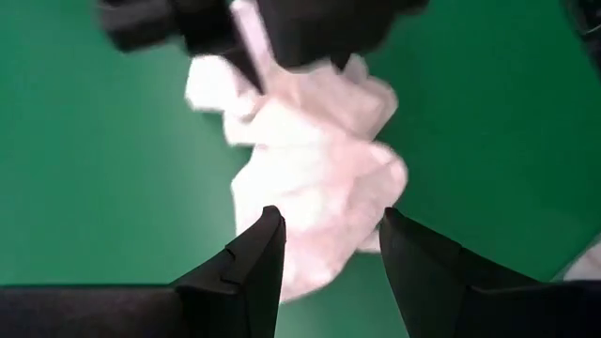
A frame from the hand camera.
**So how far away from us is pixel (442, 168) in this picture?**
31.7 centimetres

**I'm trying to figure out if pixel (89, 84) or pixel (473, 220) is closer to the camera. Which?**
pixel (473, 220)

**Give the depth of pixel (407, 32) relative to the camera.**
34.7 centimetres

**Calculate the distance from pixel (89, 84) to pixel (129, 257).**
20.9 centimetres

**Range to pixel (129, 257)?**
31.4 centimetres

